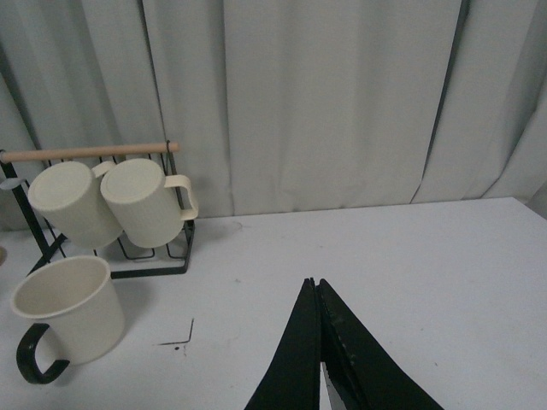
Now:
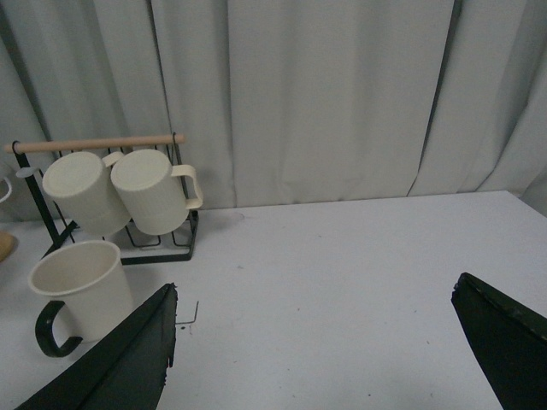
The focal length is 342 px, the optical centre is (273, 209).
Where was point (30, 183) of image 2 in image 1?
[17, 193]
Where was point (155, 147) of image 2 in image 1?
[149, 155]
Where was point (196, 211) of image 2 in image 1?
[192, 220]
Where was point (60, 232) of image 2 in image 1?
[49, 244]
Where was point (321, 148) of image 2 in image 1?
[322, 154]
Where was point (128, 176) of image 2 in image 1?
[119, 188]
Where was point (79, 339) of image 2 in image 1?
[66, 362]
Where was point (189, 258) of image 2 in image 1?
[184, 271]
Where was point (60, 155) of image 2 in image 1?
[49, 163]
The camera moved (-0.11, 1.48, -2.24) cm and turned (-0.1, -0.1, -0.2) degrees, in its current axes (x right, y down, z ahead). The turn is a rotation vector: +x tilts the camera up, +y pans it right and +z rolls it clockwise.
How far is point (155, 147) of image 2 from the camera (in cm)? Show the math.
Same point in image 1: (149, 155)
Lens distortion: small
With the camera's turn undone = (149, 155) rotated by (0.1, 0.1, 0.2) degrees = (150, 154)
Parallax in y = 154 − 147 = 7 px, too small to triangulate
Depth ≈ 52.2 cm
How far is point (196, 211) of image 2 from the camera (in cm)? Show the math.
Same point in image 1: (192, 220)
Lens distortion: small
With the camera's turn undone = (192, 220) rotated by (0.1, 0.1, 0.2) degrees = (193, 219)
Parallax in y = 219 − 211 = 8 px, too small to triangulate
Depth ≈ 64.2 cm
